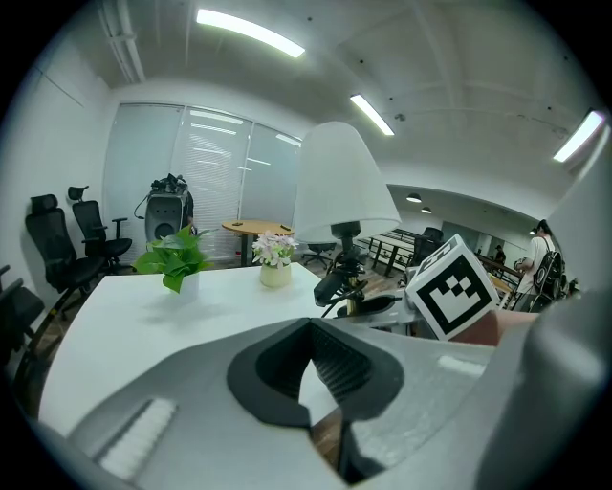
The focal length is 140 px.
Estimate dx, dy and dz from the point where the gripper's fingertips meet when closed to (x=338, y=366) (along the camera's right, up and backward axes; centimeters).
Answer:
(1.1, -1.7, 4.1)

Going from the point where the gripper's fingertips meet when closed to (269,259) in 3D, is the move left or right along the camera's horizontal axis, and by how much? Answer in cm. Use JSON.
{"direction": "left", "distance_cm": 12.7}

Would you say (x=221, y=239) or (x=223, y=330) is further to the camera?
(x=221, y=239)

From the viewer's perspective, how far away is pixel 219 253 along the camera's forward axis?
6.863 ft

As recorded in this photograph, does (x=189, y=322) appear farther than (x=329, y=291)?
Yes

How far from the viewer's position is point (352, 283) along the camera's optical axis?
0.202m

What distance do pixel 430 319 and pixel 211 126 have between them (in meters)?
2.668

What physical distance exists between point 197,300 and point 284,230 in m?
1.506

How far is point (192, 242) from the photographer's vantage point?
0.339 meters

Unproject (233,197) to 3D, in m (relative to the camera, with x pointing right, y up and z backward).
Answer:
(-1.116, 0.733, -2.009)

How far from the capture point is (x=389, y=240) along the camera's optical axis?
2759 mm

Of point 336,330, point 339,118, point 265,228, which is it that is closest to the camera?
point 336,330

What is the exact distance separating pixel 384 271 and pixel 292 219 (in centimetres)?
228.5

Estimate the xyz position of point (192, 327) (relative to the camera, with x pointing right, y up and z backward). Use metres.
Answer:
(-0.270, -0.195, -0.261)

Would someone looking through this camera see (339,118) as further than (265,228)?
Yes

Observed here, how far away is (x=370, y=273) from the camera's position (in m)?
2.738

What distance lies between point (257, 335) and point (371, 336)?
0.067 meters

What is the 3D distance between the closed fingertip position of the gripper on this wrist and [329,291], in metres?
0.072

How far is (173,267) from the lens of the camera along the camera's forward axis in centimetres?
25.2

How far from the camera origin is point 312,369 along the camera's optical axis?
24.4 cm

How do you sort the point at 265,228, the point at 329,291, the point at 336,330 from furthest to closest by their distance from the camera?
the point at 265,228, the point at 329,291, the point at 336,330

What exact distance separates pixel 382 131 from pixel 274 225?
2524mm

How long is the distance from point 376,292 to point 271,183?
2440 millimetres

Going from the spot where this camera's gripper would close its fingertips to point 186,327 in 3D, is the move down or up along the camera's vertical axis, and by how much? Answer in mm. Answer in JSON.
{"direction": "down", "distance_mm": 141}

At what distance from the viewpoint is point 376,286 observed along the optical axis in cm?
221.1

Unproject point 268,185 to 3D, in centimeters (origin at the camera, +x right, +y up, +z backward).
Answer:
(-64.8, 101.2, -227.1)

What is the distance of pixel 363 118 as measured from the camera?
91.72 inches
